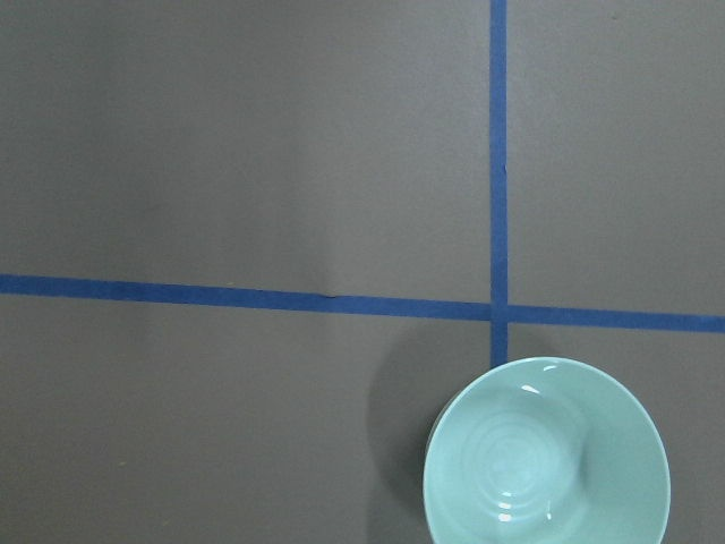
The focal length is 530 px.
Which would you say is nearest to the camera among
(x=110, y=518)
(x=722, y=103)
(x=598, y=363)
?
(x=110, y=518)

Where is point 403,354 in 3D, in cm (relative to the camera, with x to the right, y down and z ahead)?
(2.1, 4.1, 27.1)

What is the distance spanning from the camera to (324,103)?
279mm

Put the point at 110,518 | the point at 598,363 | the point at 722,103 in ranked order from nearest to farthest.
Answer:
the point at 110,518, the point at 598,363, the point at 722,103

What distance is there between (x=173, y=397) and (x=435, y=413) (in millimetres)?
130

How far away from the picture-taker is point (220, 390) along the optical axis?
25.8 cm

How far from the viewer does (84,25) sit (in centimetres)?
26.8

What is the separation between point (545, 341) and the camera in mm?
281

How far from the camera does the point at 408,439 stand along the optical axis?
266 mm

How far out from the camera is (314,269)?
0.270 meters

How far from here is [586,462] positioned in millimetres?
266

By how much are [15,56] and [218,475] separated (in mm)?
232

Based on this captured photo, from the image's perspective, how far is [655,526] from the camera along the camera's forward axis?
0.238 metres

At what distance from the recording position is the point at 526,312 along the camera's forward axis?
11.06 inches

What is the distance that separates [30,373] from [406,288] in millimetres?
187

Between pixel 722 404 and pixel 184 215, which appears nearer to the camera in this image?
pixel 184 215

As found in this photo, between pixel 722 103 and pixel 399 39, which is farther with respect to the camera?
pixel 722 103

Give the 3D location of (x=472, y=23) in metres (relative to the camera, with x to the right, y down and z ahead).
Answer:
(0.062, -0.140, 0.294)

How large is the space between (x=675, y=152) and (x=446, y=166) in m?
0.136

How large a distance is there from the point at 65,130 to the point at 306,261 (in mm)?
136

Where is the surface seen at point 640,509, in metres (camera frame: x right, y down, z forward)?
(0.129, 0.109, 0.244)

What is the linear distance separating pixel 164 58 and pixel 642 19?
0.891ft

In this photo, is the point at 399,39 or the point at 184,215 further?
the point at 399,39
